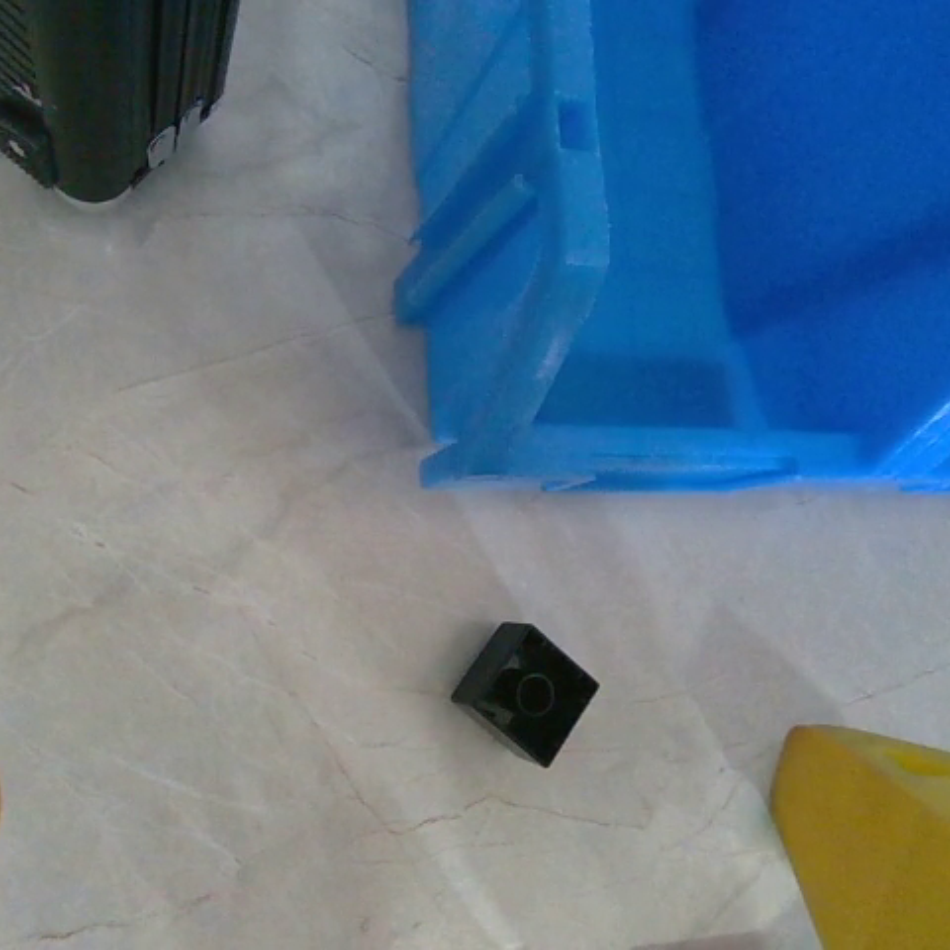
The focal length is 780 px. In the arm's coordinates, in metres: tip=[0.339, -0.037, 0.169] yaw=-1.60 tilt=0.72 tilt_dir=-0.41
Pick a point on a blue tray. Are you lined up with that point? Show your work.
Blue tray: pixel (547, 260)
Where the gripper would land, going straight down: (224, 690)
Offset right in the picture: about 0.050 m
Offset up in the picture: about 0.093 m
Picture right, in the arm's axes = (cos(yaw), sin(yaw)) = (cos(-1.60), sin(-1.60)) = (-0.029, -1.000)
Picture up, in the arm's axes = (-sin(yaw), cos(yaw)) = (1.000, -0.029)
Move = offset right * picture right + offset up * picture up = 0.050 * (-0.029, -1.000) + 0.093 * (1.000, -0.029) = (0.092, -0.053) m
Target = tip + move = (0.339, -0.037) + (0.092, -0.053) = (0.431, -0.090) m
Length of the move = sqrt(0.092^2 + (-0.053)^2) = 0.106 m
Lined up (within 0.02 m)? 0.106 >= 0.02, so no
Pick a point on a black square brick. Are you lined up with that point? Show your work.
Black square brick: pixel (525, 693)
Where the gripper would land, going straight down: (224, 690)
Offset right in the picture: about 0.089 m
Offset up in the picture: about -0.001 m
Picture right, in the arm's axes = (cos(yaw), sin(yaw)) = (cos(-1.60), sin(-1.60)) = (-0.029, -1.000)
Picture up, in the arm's axes = (-sin(yaw), cos(yaw)) = (1.000, -0.029)
Move = offset right * picture right + offset up * picture up = 0.089 * (-0.029, -1.000) + (-0.001) * (1.000, -0.029) = (-0.004, -0.089) m
Target = tip + move = (0.339, -0.037) + (-0.004, -0.089) = (0.335, -0.126) m
Length of the move = sqrt((-0.004)^2 + (-0.089)^2) = 0.089 m
Lined up (within 0.02 m)? 0.089 >= 0.02, so no
